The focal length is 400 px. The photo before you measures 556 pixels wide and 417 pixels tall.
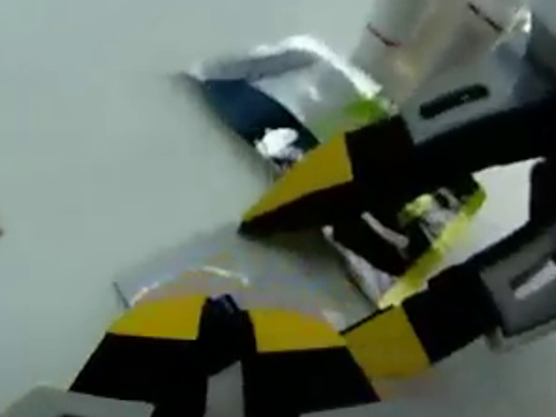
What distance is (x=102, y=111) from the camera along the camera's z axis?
163 millimetres

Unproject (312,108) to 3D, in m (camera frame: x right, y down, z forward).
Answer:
(0.019, -0.053, 0.209)

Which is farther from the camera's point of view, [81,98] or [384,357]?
[81,98]

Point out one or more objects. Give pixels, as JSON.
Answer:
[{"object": "clear plastic sachet", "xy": [173, 277]}]

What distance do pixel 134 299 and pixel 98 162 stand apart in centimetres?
5.9

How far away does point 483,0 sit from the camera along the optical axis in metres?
0.19

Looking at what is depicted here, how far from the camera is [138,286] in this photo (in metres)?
0.13

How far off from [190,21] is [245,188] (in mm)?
129

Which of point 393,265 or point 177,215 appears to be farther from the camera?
point 393,265

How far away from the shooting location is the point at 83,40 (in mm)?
184

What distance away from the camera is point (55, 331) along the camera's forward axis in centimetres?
10.8

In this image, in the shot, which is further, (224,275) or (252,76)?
(252,76)

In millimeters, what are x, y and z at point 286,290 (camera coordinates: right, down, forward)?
(4, 31, 148)

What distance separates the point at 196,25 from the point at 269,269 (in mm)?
163

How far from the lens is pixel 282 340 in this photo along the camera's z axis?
0.310ft

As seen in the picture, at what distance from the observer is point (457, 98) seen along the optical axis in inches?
5.09

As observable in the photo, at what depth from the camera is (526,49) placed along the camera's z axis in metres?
0.12

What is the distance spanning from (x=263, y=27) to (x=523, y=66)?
183mm
